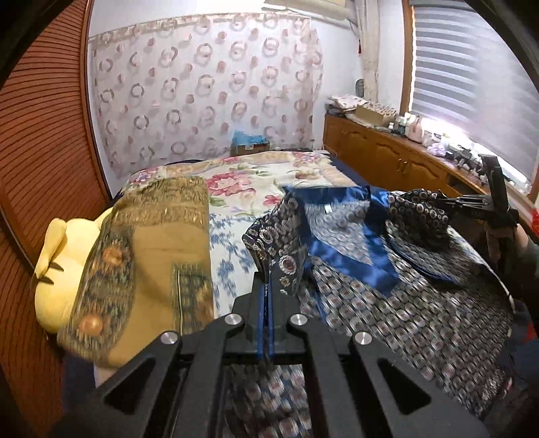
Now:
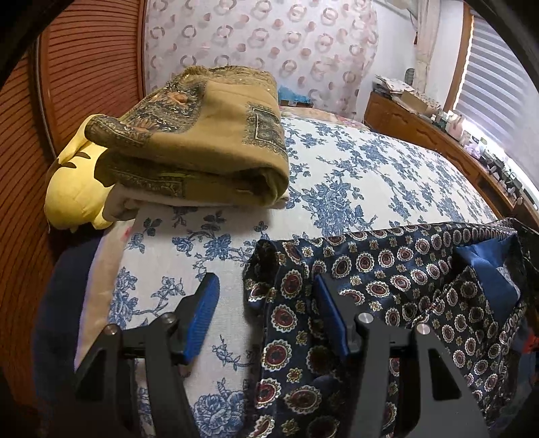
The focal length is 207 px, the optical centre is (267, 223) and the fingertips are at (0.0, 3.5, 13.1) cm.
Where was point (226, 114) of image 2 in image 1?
[155, 293]
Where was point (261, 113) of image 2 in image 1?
[186, 278]
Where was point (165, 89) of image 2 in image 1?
[100, 247]
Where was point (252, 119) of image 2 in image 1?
[177, 298]
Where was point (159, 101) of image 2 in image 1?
[98, 271]
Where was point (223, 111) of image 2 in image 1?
[151, 289]
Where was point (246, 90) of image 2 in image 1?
[170, 237]
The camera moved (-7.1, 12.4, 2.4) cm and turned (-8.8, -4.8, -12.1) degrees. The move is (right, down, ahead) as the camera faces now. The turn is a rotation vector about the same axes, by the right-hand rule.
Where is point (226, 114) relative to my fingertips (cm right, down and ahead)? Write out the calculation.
Same point in image 1: (155, 293)
Lens distortion: too large to triangulate
Depth by eye ≈ 17.7 cm
Right of the camera ≈ -3.9 cm
Down from the camera ≈ -10.5 cm
From the fingertips = (right, down, depth) − fingertips = (-3.9, -10.5, 17.7) − (0.0, 3.5, 13.1) = (-3.9, -14.0, 4.6) cm
Between the fingers? no
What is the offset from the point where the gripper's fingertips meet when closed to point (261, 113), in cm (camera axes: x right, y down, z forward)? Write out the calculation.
Same point in image 1: (186, 278)
Lens distortion: too large to triangulate
Depth by eye ≈ 18.6 cm
Right of the camera ≈ -0.6 cm
Down from the camera ≈ -11.0 cm
From the fingertips = (right, down, depth) − fingertips = (-0.6, -11.0, 18.6) − (0.0, 3.5, 13.1) = (-0.6, -14.5, 5.5) cm
Between the fingers? no
